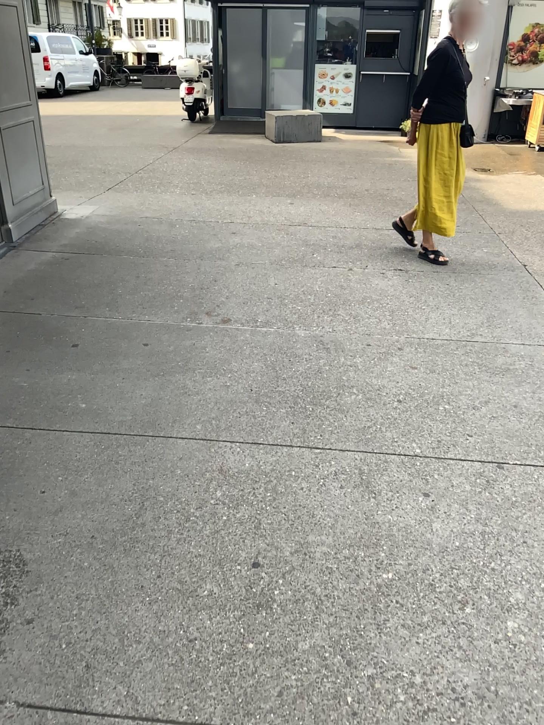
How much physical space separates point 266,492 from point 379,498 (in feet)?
1.31

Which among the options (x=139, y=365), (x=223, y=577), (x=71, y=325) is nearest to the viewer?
(x=223, y=577)

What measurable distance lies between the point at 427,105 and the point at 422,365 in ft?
6.56

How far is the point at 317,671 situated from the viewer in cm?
152

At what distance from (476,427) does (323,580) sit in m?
1.09

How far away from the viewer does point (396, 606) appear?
1702mm

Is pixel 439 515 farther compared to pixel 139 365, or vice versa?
pixel 139 365

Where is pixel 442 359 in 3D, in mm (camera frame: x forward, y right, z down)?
(3090, 875, 26)

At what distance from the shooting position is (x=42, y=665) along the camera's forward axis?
1.53 metres

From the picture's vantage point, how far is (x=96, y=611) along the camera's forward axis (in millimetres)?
1669

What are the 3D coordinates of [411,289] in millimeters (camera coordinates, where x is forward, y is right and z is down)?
(4012, 929, -436)

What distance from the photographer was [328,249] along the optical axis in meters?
4.71

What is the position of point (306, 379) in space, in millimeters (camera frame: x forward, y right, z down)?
(2883, 168, 119)

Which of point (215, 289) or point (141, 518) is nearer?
point (141, 518)

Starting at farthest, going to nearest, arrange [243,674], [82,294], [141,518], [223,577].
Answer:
[82,294] > [141,518] > [223,577] > [243,674]

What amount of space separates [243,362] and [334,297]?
1.06 metres

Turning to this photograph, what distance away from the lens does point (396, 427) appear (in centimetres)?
252

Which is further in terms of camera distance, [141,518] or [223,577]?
[141,518]

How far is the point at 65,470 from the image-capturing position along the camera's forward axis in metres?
2.23

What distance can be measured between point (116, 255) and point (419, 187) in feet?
7.42

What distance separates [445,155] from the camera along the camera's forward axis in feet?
13.5

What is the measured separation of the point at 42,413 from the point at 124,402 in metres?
0.34

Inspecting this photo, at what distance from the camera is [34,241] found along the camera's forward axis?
4793 millimetres
